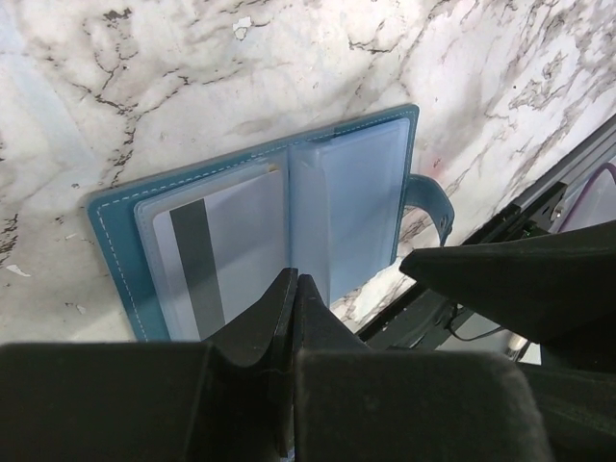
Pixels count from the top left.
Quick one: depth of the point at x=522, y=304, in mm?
Depth: 162 mm.

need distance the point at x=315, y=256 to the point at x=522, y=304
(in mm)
Looks like 94 mm.

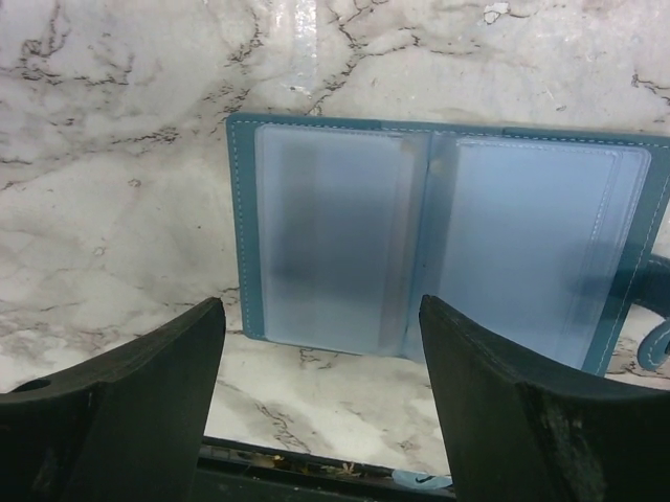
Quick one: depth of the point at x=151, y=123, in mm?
Depth: 166 mm.

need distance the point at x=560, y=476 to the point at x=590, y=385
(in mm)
Looks like 17 mm.

